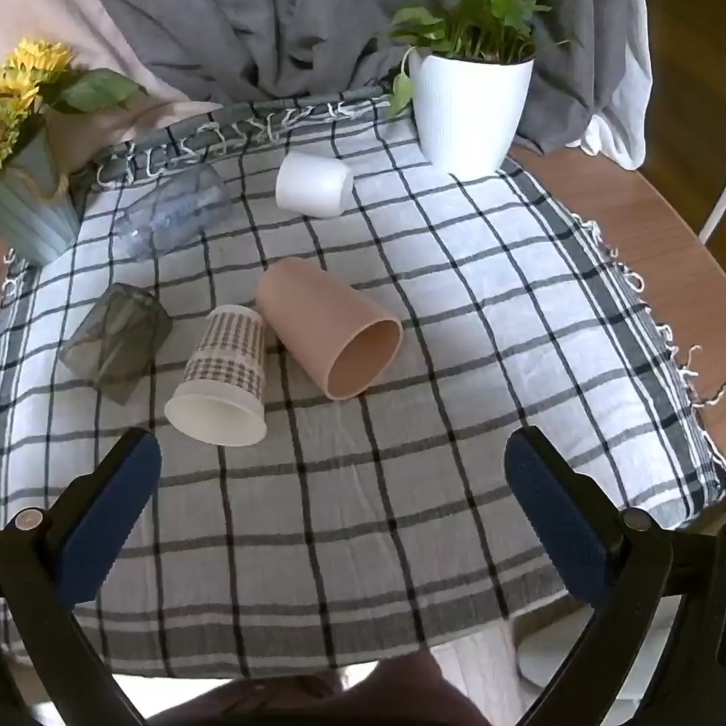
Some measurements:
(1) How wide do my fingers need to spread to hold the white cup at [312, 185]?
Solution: around 3.0 inches
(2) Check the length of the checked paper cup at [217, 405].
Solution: around 4.2 inches
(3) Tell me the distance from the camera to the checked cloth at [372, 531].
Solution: around 10.2 inches
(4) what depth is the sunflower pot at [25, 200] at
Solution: around 15.0 inches
